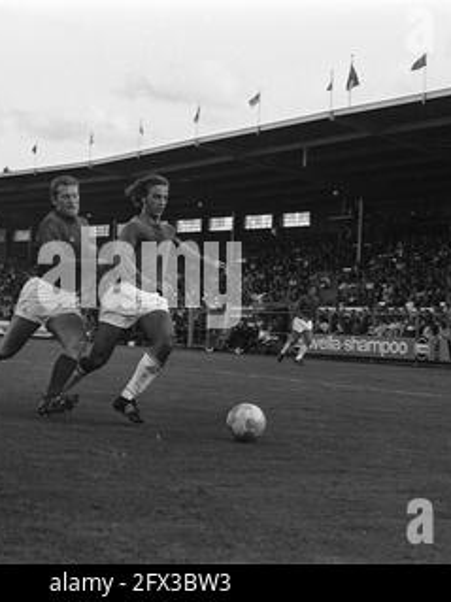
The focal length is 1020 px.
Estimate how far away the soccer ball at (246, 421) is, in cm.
749.2
